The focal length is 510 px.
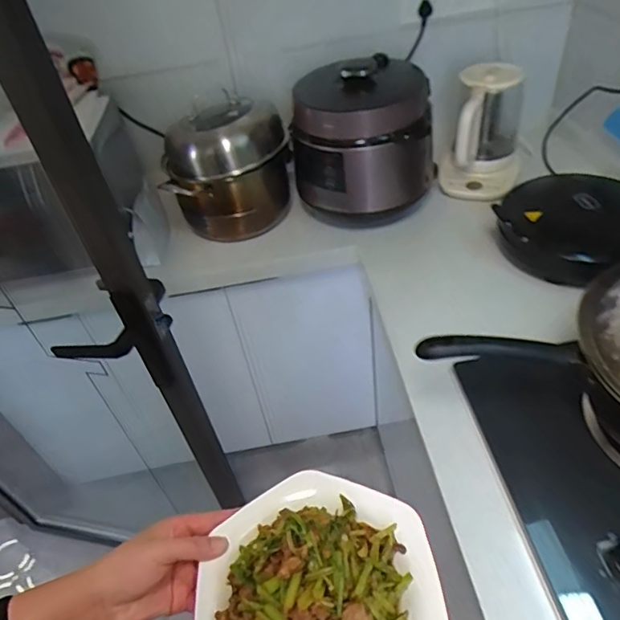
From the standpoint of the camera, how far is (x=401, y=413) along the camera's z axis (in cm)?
150.1

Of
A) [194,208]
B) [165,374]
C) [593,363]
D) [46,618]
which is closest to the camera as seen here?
[46,618]

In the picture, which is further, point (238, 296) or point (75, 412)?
point (75, 412)

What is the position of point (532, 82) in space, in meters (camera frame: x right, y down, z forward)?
(0.564, -0.578, 1.296)

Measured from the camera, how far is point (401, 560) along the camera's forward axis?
446 mm

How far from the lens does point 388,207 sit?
42.31 inches

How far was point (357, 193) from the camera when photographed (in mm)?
1022

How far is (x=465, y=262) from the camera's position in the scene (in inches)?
45.51

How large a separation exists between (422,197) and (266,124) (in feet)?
1.184

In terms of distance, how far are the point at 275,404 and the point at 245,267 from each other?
54.8 cm

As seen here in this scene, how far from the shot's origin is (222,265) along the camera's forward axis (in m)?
1.030

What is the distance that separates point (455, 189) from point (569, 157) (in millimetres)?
320

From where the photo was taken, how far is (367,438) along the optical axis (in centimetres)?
162.6

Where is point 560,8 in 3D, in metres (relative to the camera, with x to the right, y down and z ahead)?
(0.581, -0.698, 1.182)

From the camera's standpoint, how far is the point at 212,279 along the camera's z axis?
3.386ft

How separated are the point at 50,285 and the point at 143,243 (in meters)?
0.200

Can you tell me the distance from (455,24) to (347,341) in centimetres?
79.4

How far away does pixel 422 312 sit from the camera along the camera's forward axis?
1210 millimetres

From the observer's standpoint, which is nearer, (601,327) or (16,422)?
(601,327)

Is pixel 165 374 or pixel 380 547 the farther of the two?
pixel 165 374

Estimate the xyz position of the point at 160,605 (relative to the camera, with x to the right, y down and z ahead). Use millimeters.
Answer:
(-128, 253, 437)

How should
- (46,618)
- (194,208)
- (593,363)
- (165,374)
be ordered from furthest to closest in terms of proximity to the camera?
(194,208) > (165,374) > (593,363) > (46,618)
